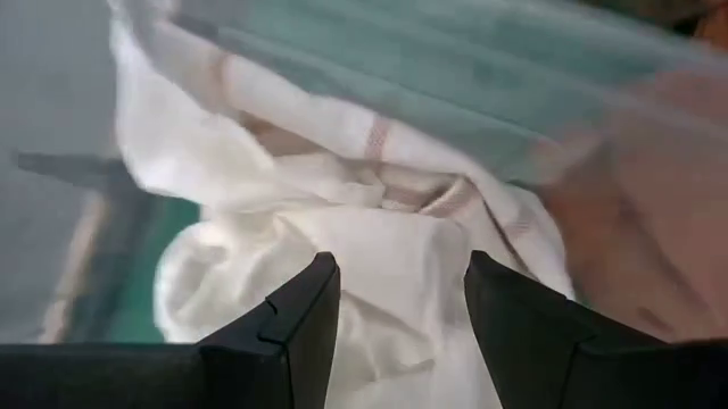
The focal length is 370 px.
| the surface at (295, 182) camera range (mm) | 198 |
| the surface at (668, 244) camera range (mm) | 191 |
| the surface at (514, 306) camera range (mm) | 76 |
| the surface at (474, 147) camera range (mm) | 227 |
